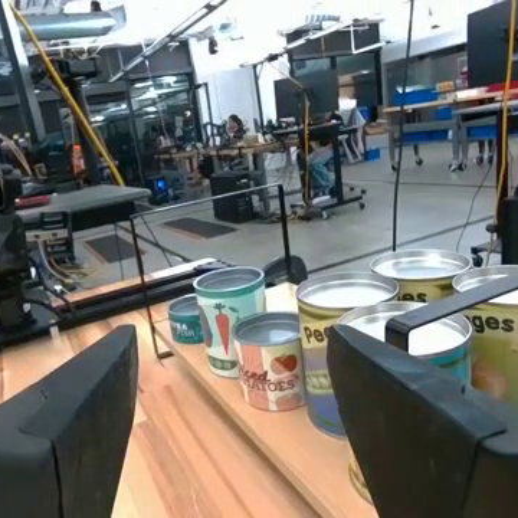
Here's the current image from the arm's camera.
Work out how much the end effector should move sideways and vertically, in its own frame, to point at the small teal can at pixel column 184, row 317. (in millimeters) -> Go 23 mm left and 177 mm down.
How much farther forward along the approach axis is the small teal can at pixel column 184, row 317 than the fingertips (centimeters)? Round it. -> 35 cm or so.
